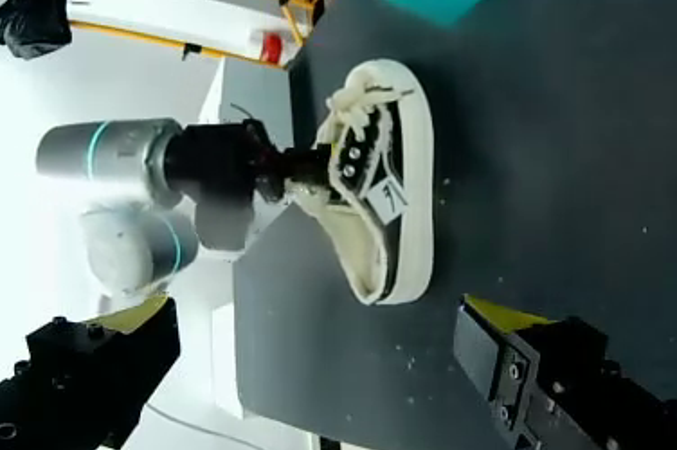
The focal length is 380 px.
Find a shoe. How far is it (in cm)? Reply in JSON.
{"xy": [375, 207], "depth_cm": 32.2}
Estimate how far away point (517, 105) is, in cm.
27.5
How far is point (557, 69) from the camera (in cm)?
24.2
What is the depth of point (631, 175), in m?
0.181
